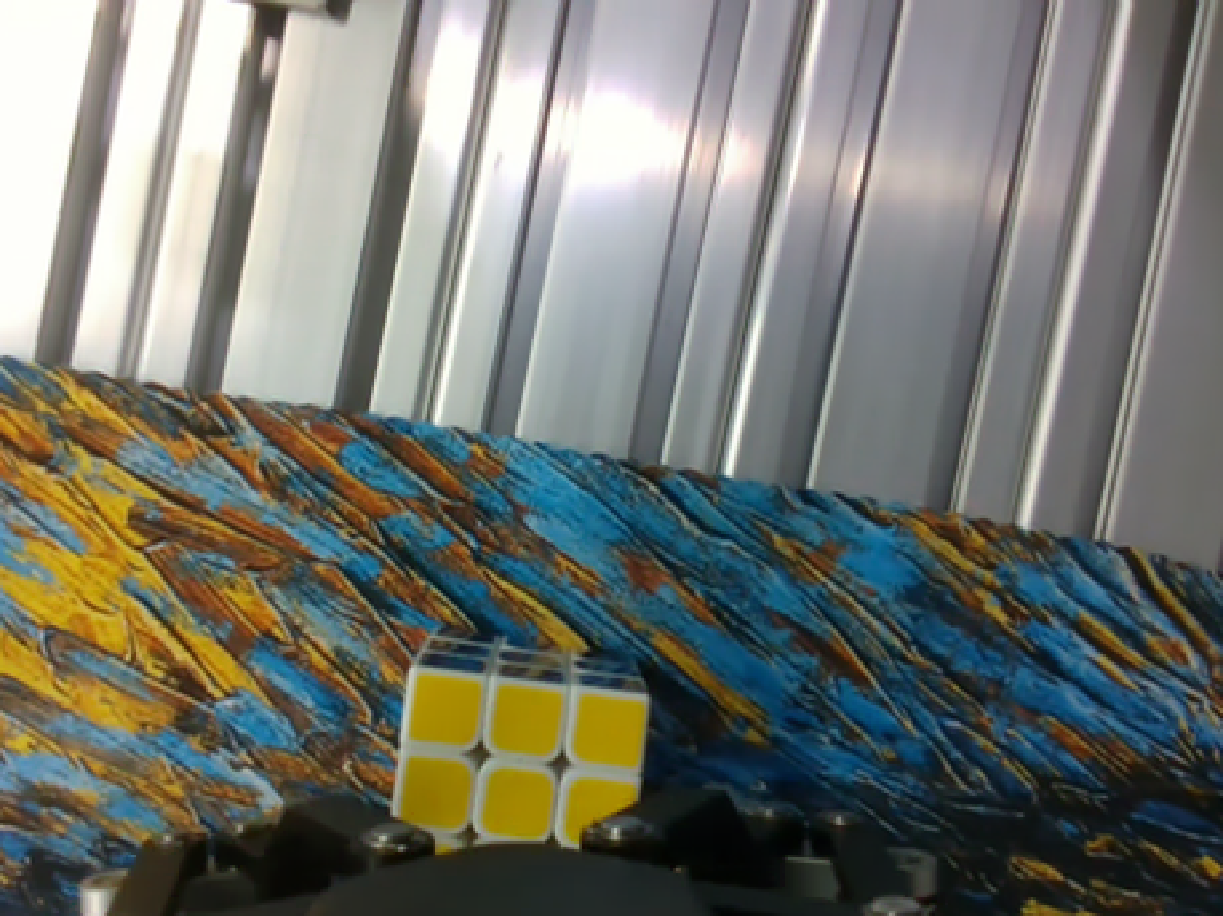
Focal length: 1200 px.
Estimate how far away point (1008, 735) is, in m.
0.323
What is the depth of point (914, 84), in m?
0.323
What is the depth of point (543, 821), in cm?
26.9
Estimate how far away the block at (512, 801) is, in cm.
26.2
